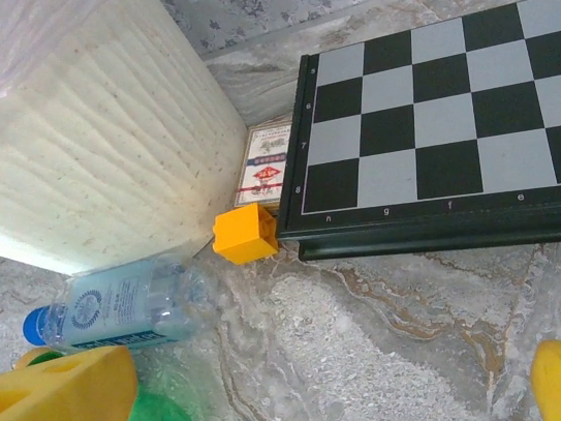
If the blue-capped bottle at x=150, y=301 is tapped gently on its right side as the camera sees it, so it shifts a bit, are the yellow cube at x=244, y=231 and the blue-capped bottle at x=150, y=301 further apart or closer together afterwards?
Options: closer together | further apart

further apart

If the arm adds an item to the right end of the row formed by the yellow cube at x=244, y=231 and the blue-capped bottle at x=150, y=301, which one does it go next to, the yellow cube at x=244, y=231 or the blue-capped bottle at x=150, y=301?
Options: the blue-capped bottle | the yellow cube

the yellow cube

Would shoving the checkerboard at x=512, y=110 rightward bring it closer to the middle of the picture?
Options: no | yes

no

